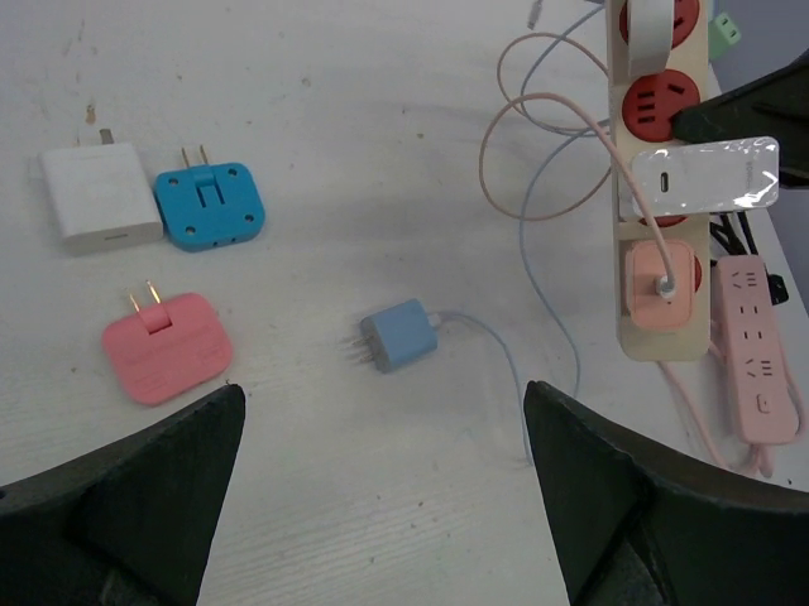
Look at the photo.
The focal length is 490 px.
Holding the gripper still, which way must the white adapter at (103, 198) be shifted, right or left as the camera sees it, to end up at the gripper?
right
Which has less clearance from the photo's top edge, the white adapter at (103, 198) or the pink adapter at (167, 347)?
the white adapter
In the camera image, with column numbers increasing rightward, does the pink adapter at (167, 347) have a smaller or larger column number than the gripper?
smaller
